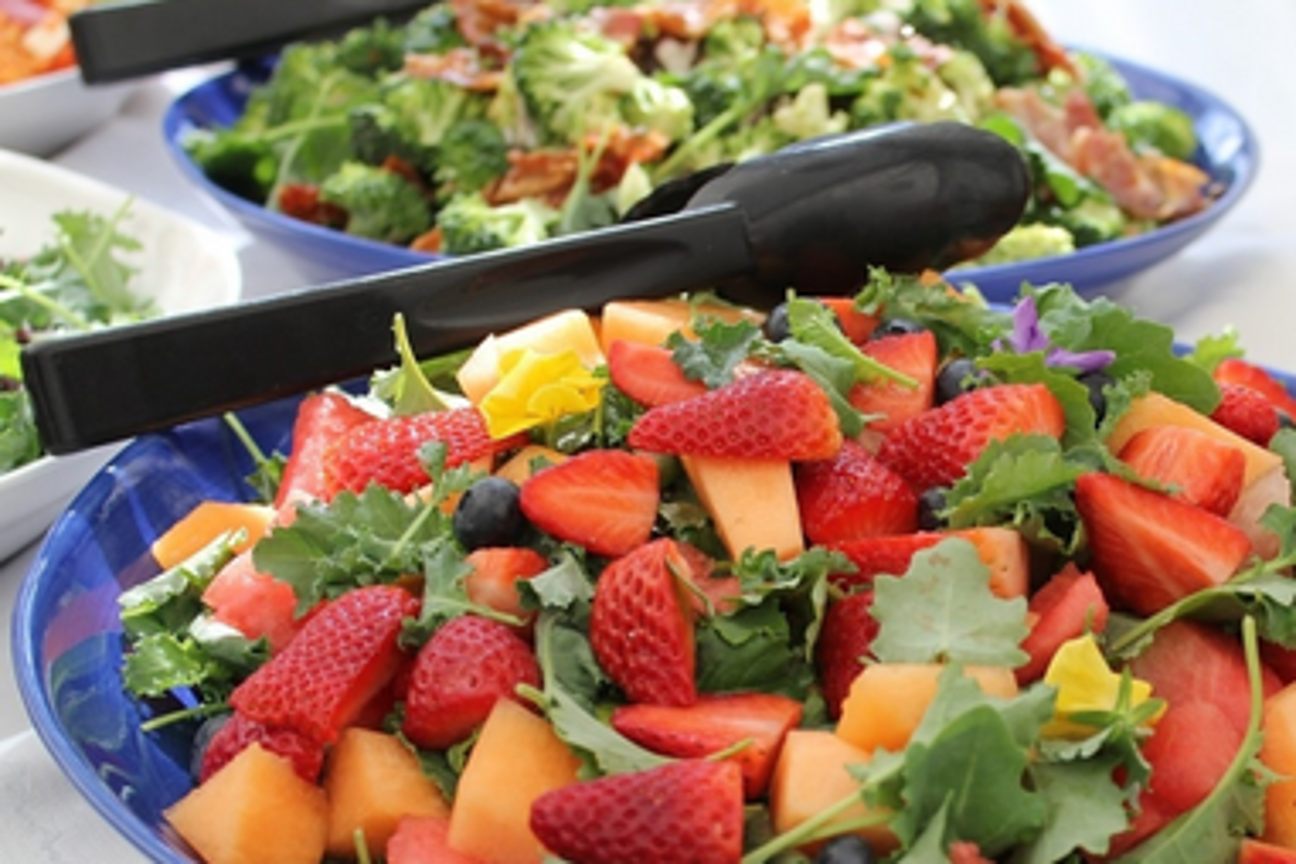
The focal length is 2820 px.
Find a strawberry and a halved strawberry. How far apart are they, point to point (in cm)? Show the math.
Strawberry: at (651, 824), depth ≈ 48.6 cm
Halved strawberry: at (746, 423), depth ≈ 54.9 cm
Offset in the image plane ≈ 7.3 cm
Depth offset = 54.9 − 48.6 = 6.3 cm
Distance = √(offset in the image plane² + depth offset²) = √(7.3² + 6.3²) = 9.6 cm
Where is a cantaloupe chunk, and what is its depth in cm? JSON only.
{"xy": [903, 702], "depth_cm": 50.8}
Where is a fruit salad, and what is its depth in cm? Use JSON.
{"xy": [872, 685], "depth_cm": 51.0}
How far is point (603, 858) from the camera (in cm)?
48.8
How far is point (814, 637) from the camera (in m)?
0.536
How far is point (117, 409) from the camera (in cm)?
56.3
